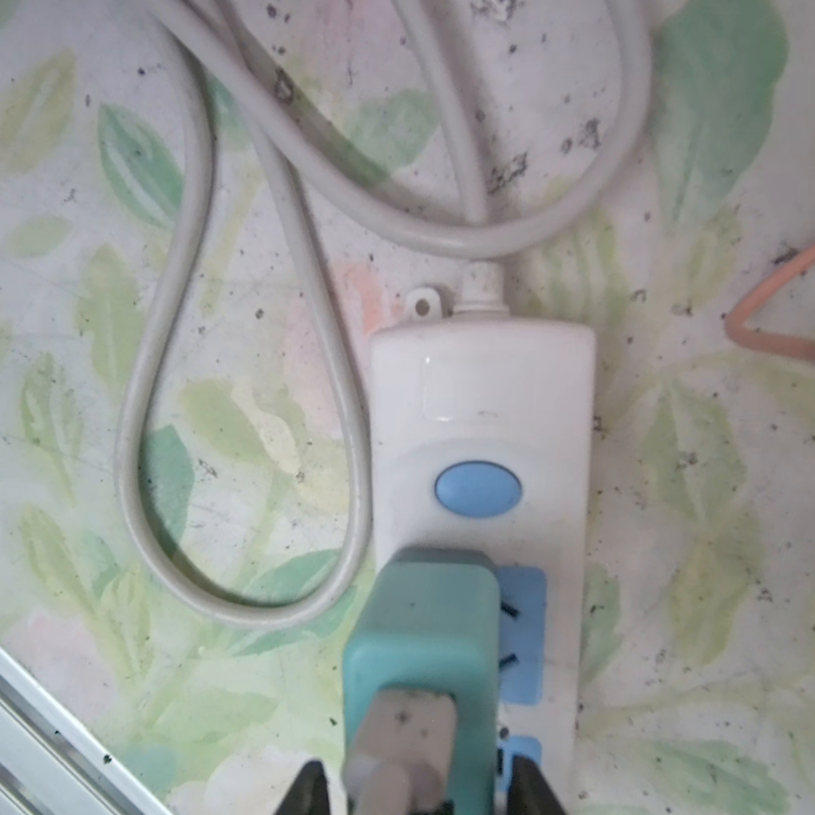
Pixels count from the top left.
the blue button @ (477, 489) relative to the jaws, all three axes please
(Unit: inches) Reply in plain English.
0.6 inches right, 1.2 inches up and 1.9 inches forward to reach the blue button @ (477, 489).
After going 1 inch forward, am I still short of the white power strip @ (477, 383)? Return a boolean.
True
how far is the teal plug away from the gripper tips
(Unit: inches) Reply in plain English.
The gap is 1.1 inches.
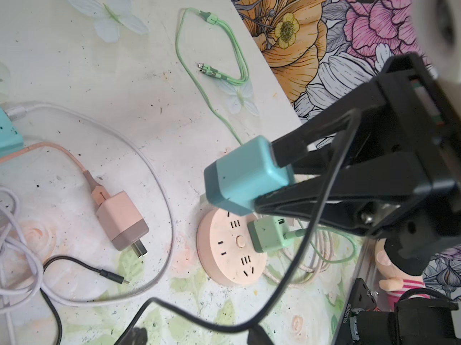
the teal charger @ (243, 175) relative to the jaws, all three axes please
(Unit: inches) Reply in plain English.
1.1 inches right, 1.6 inches up and 2.7 inches forward to reach the teal charger @ (243, 175).
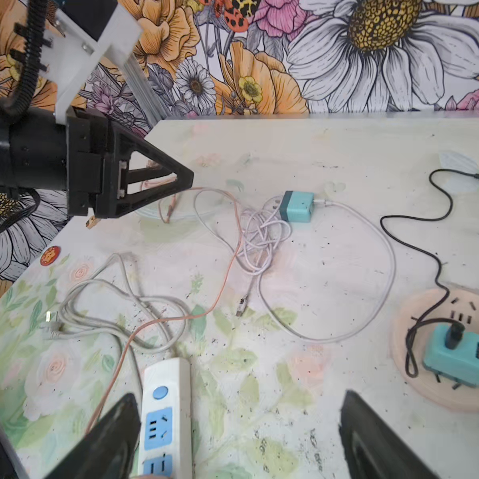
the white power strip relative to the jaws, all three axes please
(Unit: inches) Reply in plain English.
2.9 inches left, 8.4 inches down and 3.9 inches forward to reach the white power strip.
